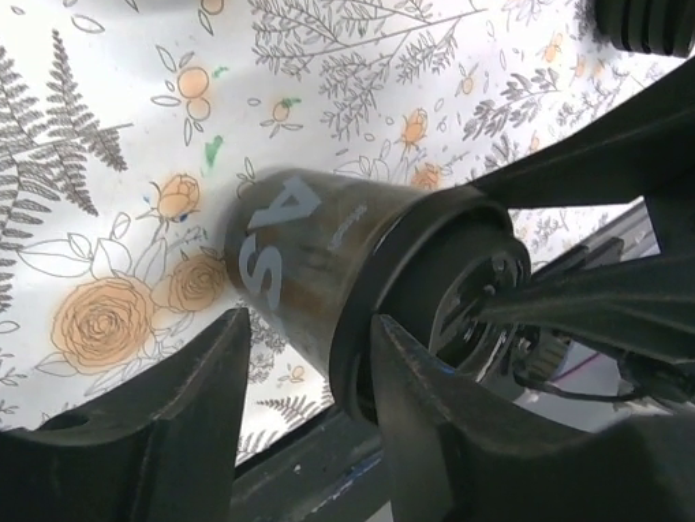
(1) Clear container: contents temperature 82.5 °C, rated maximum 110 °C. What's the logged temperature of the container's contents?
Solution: The contents are logged at 82.5 °C.
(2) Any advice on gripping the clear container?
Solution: Grip it gently around the side so the wall doesn't flex or crack, and keep it steady in case there's something inside.
(3) How far off is the spot at pixel 243,145 from whoever took this picture? Give it in meters. Answer in JSON.
Solution: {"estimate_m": 0.222}
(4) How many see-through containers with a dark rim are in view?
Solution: There is one.
(5) How far back from the lens is the cup seen at 310,249? Give it in meters. Answer in JSON.
Solution: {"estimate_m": 0.174}
(6) Where along the depth axis is the spot at pixel 466,26, counting from the camera? Give it in meters. Answer in JSON.
Solution: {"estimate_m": 0.293}
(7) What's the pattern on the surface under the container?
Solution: It's a botanical print of orange flowers, outlined leaves and dark fern fronds on white.
(8) Estimate the distance between the camera and the spot at pixel 25,316. Give it in meters. Answer in JSON.
Solution: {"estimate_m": 0.182}
